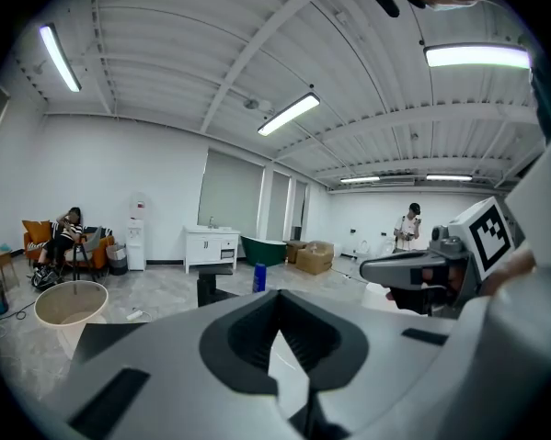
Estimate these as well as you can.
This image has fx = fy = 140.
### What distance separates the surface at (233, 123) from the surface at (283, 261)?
About 3.27 m

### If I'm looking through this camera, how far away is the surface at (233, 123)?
About 2.29 m

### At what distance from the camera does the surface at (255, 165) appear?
About 3.41 m

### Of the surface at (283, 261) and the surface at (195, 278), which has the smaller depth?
The surface at (195, 278)

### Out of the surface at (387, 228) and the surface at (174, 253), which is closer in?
The surface at (174, 253)

